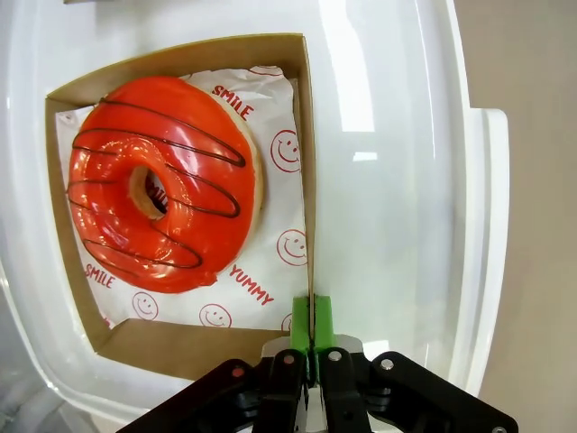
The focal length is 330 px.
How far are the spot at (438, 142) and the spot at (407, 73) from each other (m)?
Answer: Estimated: 0.033 meters.
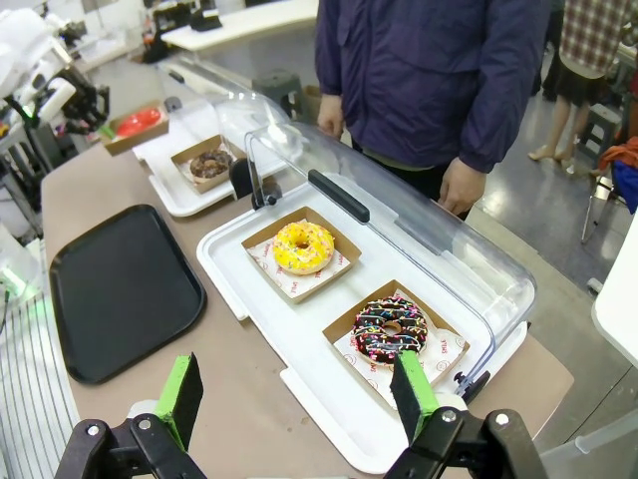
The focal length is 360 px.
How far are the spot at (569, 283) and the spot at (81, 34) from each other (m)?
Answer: Estimated: 3.287 meters.
